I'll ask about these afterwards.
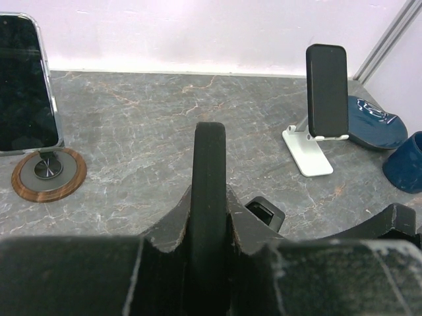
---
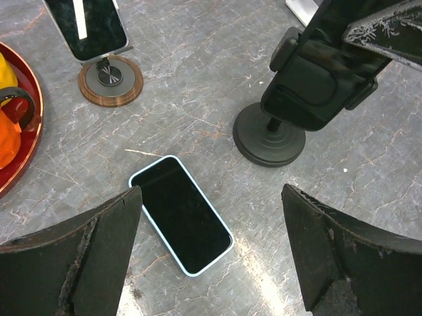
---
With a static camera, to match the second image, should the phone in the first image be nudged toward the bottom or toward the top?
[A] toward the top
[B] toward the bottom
[B] toward the bottom
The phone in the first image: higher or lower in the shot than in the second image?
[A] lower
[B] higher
[B] higher
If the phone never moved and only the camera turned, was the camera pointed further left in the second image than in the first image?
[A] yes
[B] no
[B] no
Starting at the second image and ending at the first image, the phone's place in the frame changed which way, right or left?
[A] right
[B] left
[A] right
